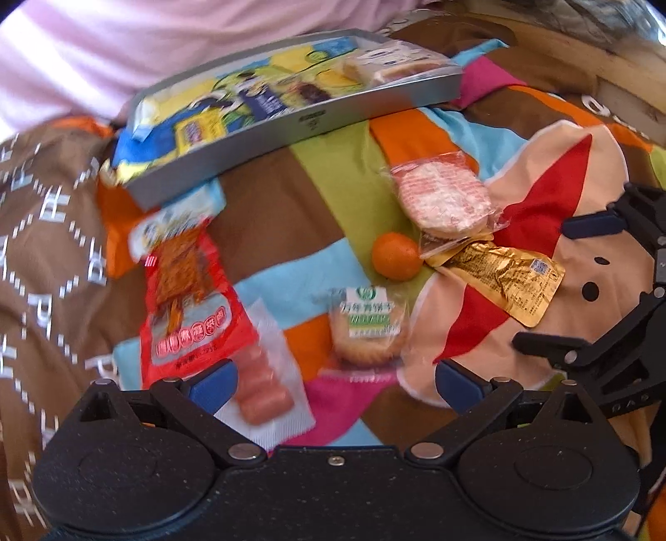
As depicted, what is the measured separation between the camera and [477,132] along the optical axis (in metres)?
0.272

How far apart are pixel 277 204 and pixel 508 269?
0.178 m

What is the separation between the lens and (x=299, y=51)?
14.46 inches

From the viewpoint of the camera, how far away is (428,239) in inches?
8.16

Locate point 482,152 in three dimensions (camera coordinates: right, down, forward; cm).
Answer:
(14.1, -12.8, 25.6)

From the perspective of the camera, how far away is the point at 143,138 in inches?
10.32

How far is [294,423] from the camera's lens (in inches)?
6.36

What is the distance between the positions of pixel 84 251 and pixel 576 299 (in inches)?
14.82

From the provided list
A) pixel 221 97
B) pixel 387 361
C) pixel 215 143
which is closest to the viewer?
pixel 387 361

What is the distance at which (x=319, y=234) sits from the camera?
0.738 feet

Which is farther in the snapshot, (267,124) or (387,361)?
(267,124)

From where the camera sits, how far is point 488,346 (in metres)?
0.170

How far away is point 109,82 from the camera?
27.1 cm

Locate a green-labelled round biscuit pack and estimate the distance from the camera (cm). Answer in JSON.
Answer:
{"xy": [369, 331], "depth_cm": 18.1}

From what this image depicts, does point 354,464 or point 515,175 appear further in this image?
point 515,175

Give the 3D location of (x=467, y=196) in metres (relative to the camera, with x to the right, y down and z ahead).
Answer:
(0.098, -0.068, 0.212)

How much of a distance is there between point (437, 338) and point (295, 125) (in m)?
0.199

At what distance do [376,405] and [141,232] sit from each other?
23.5cm
